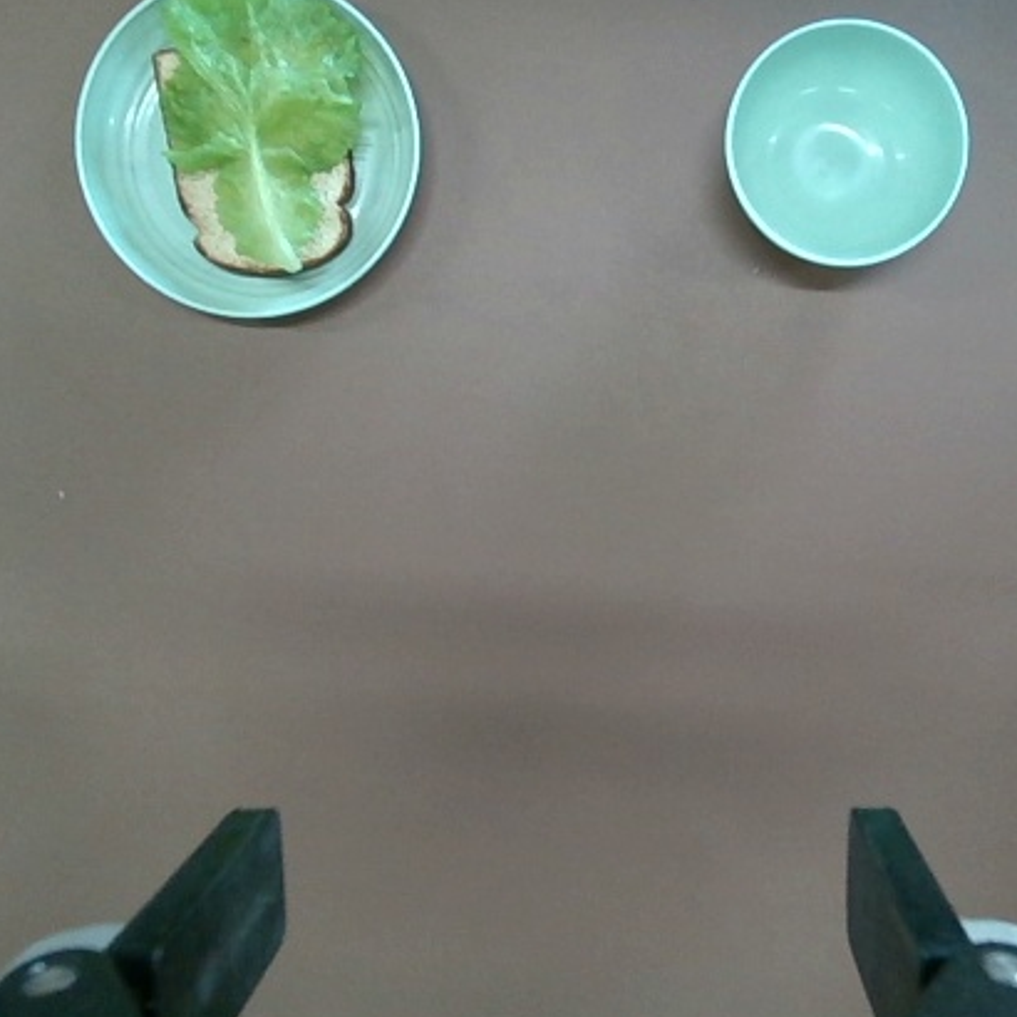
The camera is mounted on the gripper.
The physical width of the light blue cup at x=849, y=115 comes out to 13.5 centimetres.
